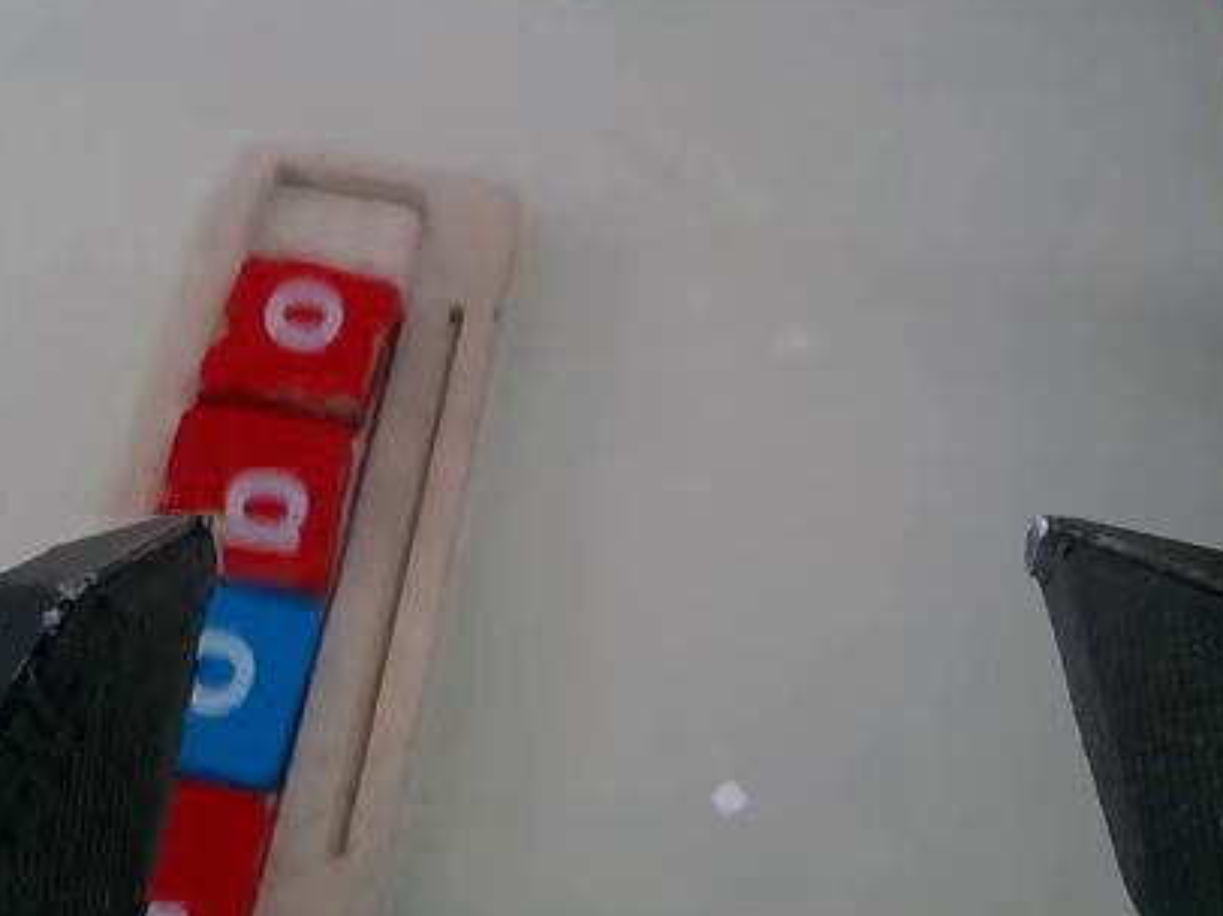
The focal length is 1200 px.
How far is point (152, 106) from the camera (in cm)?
25.0
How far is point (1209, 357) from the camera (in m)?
0.249
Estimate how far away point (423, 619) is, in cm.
20.3
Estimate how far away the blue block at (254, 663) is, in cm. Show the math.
Real size ≈ 3.1 cm
Opposite edges: (231, 782), (269, 593)
Apparent size = √((269 − 231)² + (782 − 593)²) = 193 px
Depth = focal length × real size / apparent size = 1200 × 3.1 / 193 = 19.3 cm
